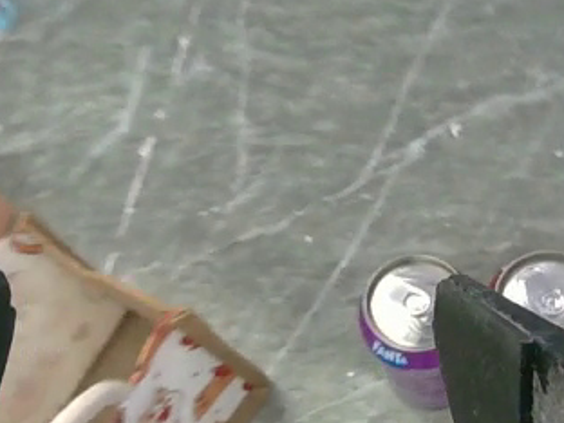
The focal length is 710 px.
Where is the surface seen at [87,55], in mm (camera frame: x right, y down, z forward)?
(-194, -156, 698)

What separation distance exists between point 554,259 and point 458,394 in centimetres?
26.1

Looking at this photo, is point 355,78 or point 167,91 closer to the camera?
point 355,78

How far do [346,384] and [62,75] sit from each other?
0.42 meters

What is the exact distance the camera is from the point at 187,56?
660 mm

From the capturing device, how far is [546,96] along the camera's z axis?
543 mm

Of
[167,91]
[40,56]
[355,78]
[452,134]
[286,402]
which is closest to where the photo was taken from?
[286,402]

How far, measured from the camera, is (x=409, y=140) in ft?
1.83

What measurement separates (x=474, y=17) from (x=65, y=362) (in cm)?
42.4

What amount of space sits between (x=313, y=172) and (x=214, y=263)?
106mm

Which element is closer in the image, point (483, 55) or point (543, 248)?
point (543, 248)

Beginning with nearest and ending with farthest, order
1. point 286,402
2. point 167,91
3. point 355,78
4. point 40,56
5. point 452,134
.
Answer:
1. point 286,402
2. point 452,134
3. point 355,78
4. point 167,91
5. point 40,56

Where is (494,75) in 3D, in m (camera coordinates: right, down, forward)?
(0.166, -0.107, 0.564)

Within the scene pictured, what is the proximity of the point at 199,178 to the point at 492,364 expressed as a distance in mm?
493

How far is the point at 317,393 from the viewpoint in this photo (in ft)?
1.59

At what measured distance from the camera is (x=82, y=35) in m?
0.71

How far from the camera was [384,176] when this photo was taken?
548 millimetres

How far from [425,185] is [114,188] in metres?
0.26

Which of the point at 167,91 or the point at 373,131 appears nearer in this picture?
the point at 373,131

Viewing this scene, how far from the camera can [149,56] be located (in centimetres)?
67.4

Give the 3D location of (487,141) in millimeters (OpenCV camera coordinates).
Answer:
(153, -52, 538)

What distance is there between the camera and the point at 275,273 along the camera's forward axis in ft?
1.75

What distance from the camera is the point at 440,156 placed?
0.54 m
